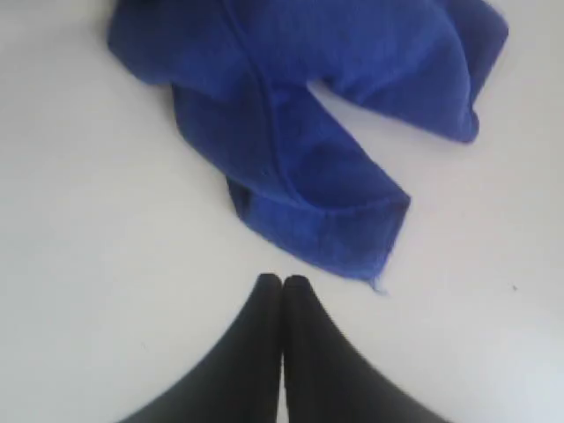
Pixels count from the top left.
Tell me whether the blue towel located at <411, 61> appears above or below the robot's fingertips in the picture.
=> above
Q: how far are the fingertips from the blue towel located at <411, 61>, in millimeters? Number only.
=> 143
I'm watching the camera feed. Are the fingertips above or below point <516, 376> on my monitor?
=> above
